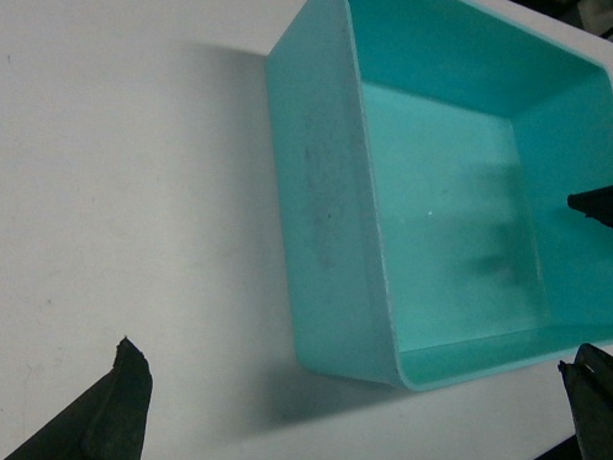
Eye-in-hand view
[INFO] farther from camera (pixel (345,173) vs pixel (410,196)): pixel (410,196)
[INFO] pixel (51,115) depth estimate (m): 0.259
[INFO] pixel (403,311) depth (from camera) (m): 0.359
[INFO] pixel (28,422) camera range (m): 0.217
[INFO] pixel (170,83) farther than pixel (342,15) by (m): 0.048
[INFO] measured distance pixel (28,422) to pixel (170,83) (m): 0.196
